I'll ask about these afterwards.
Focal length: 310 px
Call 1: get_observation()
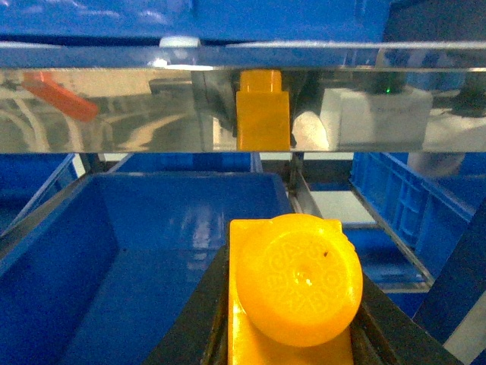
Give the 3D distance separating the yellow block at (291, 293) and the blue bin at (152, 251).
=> 61.2 centimeters
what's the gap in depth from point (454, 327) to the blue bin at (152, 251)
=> 39.4 centimeters
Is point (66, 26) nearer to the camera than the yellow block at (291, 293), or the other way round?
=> the yellow block at (291, 293)
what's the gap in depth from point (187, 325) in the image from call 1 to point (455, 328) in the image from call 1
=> 17.2 centimeters
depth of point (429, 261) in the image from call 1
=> 59.9 centimeters
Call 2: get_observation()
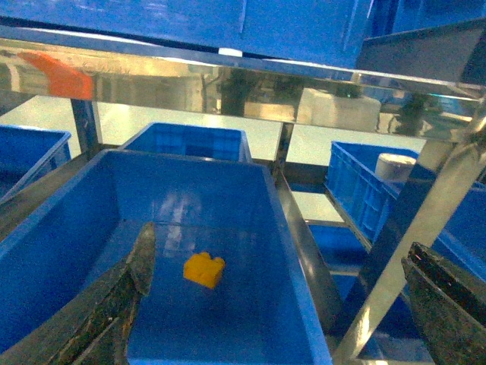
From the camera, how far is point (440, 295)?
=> 8.4 centimeters
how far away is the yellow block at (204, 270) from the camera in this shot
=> 55.6 centimeters
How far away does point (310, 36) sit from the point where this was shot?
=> 28.3 centimeters
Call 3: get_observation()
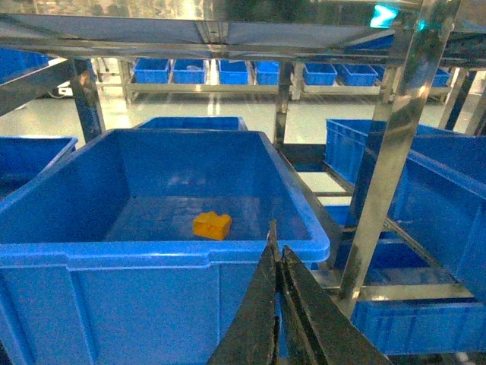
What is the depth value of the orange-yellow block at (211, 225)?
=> 59.0 centimeters
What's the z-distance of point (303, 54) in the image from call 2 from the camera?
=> 29.0 centimeters
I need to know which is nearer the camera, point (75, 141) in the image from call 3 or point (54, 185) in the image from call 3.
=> point (54, 185) in the image from call 3
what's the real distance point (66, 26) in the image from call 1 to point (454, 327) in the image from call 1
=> 33.5 centimeters
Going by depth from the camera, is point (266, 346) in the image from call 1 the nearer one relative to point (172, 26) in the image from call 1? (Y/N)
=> Y
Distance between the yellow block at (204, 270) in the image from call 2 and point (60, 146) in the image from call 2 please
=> 87.3 centimeters
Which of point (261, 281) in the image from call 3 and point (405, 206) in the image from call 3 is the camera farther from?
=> point (405, 206) in the image from call 3
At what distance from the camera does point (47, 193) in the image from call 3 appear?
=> 41.3 centimeters
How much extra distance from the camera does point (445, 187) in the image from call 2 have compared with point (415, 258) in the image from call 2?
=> 19.1 centimeters
